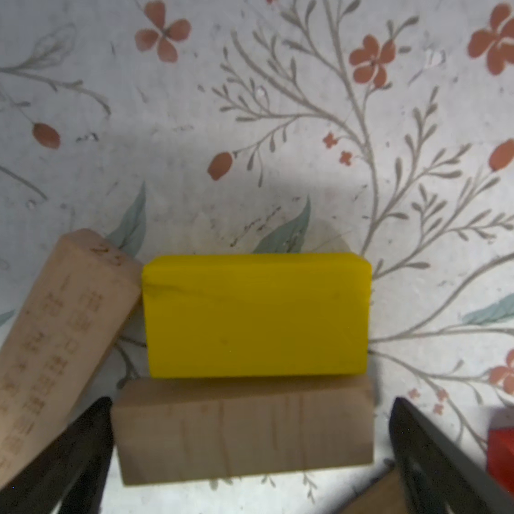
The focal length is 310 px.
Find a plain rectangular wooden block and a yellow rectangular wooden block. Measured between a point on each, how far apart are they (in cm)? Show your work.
Plain rectangular wooden block: pixel (242, 441), depth ≈ 8.6 cm
Yellow rectangular wooden block: pixel (257, 316), depth ≈ 8.0 cm
Offset across the image ≈ 3.5 cm
Depth offset = 8.6 - 8.0 = 0.6 cm
Total distance = √(offset across the image² + depth offset²) = √(3.5² + 0.6²) = 3.6 cm
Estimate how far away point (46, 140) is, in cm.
8.5
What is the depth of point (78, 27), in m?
0.081
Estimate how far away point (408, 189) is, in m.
0.090
